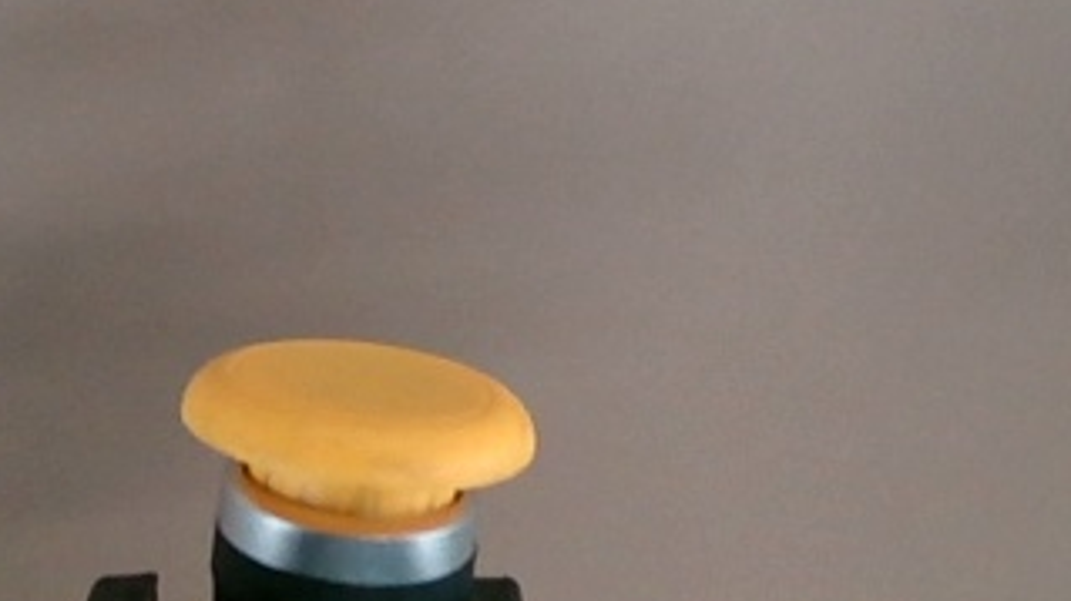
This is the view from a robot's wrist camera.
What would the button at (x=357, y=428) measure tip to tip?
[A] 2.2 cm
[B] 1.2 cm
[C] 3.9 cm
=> [C] 3.9 cm
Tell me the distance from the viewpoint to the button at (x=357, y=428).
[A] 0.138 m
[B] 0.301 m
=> [A] 0.138 m
